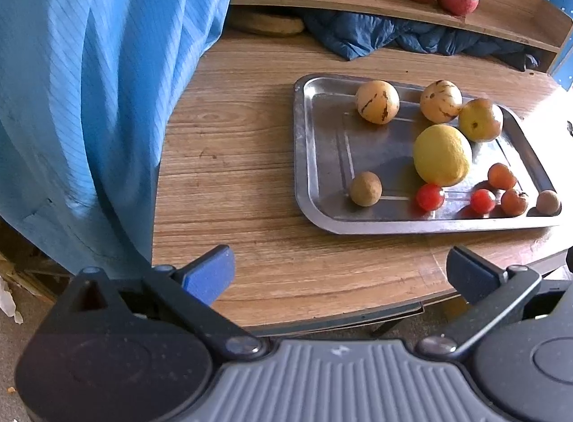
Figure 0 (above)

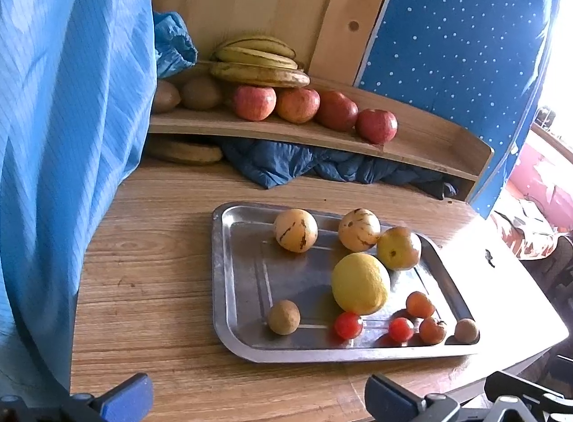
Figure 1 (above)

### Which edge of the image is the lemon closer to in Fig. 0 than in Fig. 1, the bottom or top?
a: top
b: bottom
a

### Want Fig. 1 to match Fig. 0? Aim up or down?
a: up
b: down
b

